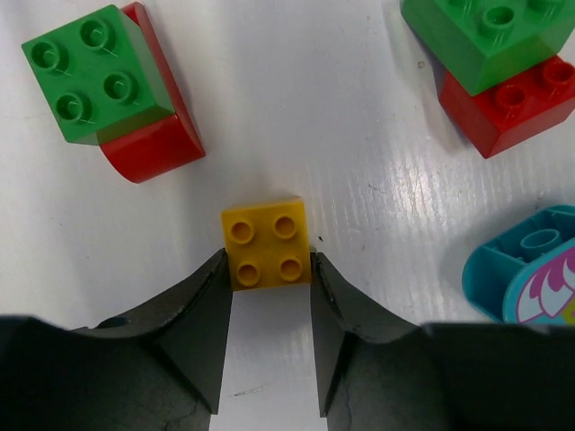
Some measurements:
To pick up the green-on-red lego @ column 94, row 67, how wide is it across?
Just about 35 mm.
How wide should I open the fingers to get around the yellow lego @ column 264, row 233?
Best guess: 30 mm.
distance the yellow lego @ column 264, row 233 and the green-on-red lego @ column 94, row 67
Close to 75 mm.
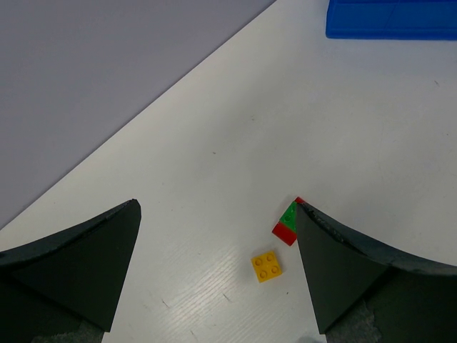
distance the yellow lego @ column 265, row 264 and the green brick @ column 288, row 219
Close to 66 mm.
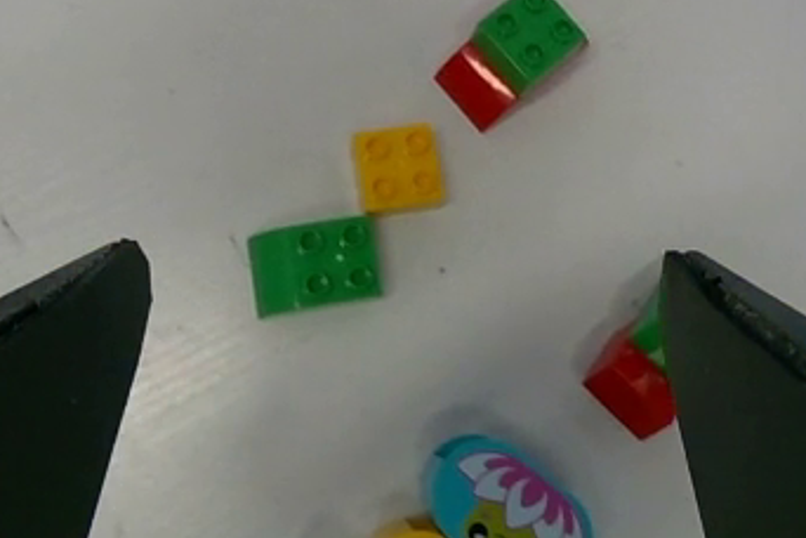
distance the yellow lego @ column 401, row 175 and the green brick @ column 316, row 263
Close to 47 mm.
